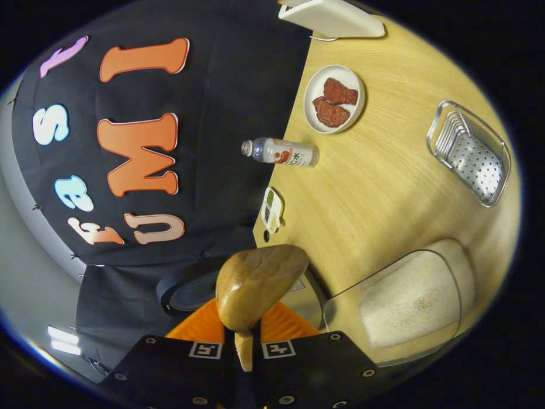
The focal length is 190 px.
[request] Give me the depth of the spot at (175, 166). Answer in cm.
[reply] 61.2 centimetres.
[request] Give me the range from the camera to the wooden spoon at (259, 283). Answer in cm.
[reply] 7.9 centimetres.
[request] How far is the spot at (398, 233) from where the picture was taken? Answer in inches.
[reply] 10.2 inches.
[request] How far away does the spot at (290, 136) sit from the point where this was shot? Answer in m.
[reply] 0.610 metres.
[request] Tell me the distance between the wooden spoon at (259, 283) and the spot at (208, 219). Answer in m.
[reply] 0.860 metres.
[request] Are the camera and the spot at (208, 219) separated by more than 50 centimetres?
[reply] Yes.
